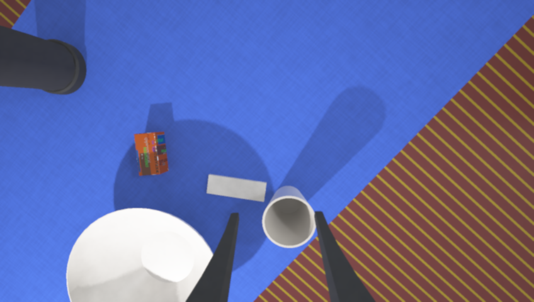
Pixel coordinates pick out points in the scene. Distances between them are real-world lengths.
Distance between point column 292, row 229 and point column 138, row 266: 11.6 inches
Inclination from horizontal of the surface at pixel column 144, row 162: 0 degrees
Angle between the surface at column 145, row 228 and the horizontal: 45 degrees
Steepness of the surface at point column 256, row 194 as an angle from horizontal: 0 degrees
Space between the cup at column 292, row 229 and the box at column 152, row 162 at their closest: 7.3 inches
